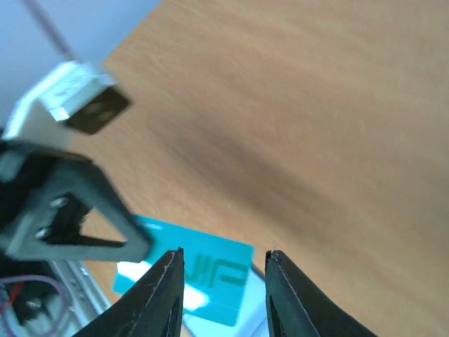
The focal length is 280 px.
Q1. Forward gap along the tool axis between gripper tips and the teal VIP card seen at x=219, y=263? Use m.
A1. 0.062 meters along the approach axis.

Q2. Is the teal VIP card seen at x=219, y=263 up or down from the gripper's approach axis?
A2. The gripper should go down.

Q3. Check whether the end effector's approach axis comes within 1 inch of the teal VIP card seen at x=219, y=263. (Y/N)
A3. N

